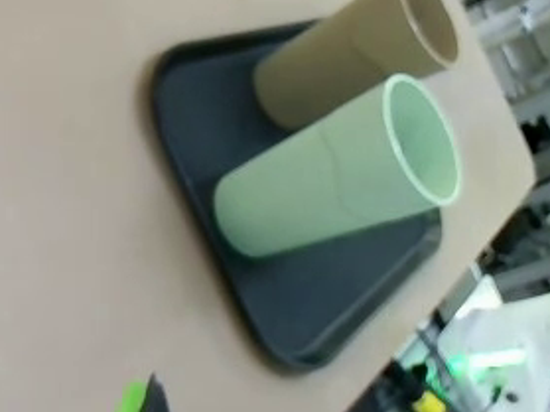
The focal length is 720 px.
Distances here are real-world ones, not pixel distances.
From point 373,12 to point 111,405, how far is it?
0.321 m

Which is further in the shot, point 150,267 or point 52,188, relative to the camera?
point 150,267

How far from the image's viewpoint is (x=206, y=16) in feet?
1.890

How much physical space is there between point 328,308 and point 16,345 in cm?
27.8

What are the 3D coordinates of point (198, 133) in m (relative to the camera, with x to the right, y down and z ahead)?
(-0.057, -0.053, 0.526)

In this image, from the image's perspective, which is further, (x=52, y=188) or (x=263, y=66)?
(x=263, y=66)

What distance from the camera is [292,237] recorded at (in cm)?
48.6

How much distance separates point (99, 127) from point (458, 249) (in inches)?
18.30

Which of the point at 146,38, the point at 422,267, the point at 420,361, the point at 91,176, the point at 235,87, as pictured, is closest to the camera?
the point at 91,176

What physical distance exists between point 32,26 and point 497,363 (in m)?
0.775

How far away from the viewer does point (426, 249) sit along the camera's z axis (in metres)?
0.713

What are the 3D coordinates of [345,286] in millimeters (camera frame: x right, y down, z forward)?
(60, 69, 607)

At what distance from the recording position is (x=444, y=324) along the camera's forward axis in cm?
103.0

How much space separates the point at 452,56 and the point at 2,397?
0.401 m

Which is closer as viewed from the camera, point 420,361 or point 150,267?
point 150,267

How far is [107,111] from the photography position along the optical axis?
46.8 centimetres

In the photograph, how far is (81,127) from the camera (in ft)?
1.470

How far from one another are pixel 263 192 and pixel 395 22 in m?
0.153

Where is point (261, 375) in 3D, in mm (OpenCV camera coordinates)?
(-10, 120, 499)

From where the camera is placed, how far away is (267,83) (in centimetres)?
58.3

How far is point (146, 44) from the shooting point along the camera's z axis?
0.513 metres

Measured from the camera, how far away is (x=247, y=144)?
0.564 meters

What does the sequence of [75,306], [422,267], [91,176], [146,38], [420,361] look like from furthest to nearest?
[420,361] > [422,267] > [146,38] > [91,176] > [75,306]
